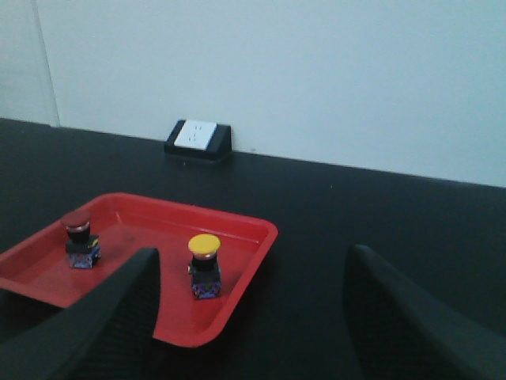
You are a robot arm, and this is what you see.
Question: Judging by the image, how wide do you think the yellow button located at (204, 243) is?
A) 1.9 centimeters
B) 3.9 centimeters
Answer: B

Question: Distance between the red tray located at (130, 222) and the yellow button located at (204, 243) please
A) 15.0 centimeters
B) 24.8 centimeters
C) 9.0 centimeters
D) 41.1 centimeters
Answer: B

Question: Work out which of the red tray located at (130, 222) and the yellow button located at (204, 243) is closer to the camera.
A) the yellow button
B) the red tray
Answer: A

